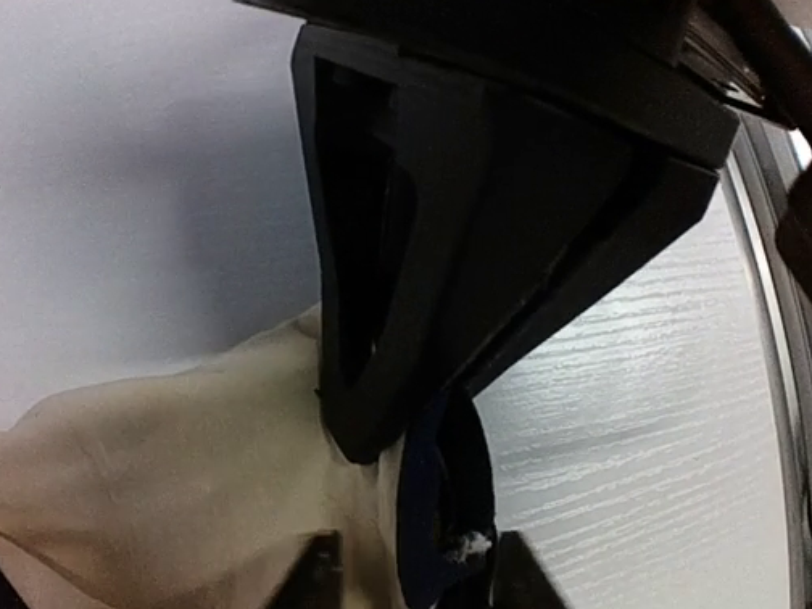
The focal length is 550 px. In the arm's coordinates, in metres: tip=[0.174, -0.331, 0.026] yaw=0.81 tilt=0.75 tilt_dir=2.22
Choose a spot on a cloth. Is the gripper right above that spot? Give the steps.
Cloth: pixel (145, 508)
Spot straight below the gripper: (416, 560)
Gap right in the image ≈ -0.056 m
Gap up in the image ≈ 0.006 m
Image right, in the arm's axes = (cos(yaw), sin(yaw)) = (cos(0.81), sin(0.81)) = (0.689, 0.724)
Image up, in the arm's axes = (-sin(yaw), cos(yaw)) = (-0.724, 0.689)
Move = gap right · image right + gap up · image up = -0.056 · (0.689, 0.724) + 0.006 · (-0.724, 0.689) = (-0.043, -0.036) m
New position = tip + move = (0.174, -0.331) + (-0.043, -0.036) = (0.131, -0.367) m
Distance to move = √((-0.043)² + (-0.036)²) = 0.056 m
Lined up (within 0.02 m)? 0.056 ≥ 0.02, so no
